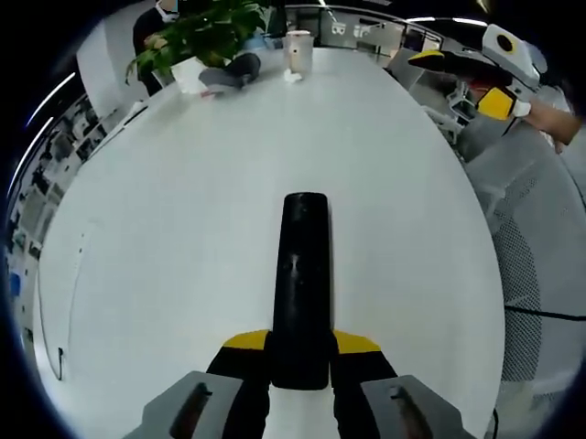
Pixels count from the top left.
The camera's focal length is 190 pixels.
i need the depth for the white table @ (165, 238)
In cm, please. Round it.
about 17 cm
Ranking the spot at pixel (263, 171) and the remote control @ (301, 283) by distance from the camera, which comes out farther?
the spot at pixel (263, 171)
Please report the distance between the lens and the spot at pixel (337, 138). In cm, please. Round it.
about 23 cm
Distance to the spot at pixel (409, 119) exceeds distance to the spot at pixel (335, 308) by how much? In cm, please. Round it.
about 14 cm
